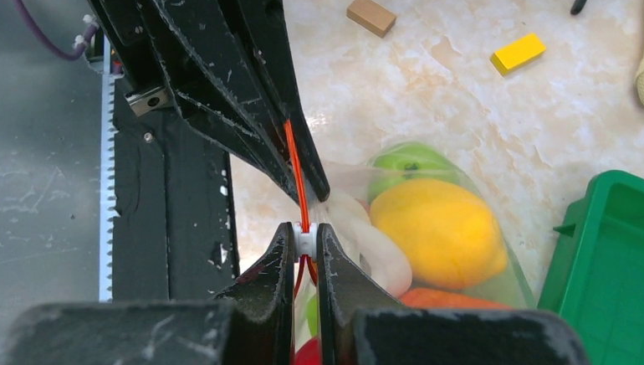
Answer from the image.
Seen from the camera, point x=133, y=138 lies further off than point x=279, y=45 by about 236 mm.
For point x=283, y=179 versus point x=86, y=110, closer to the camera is point x=283, y=179.
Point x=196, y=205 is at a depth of 355 mm.
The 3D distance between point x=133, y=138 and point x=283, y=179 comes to 281 mm.
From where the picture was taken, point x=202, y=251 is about 343 mm away.
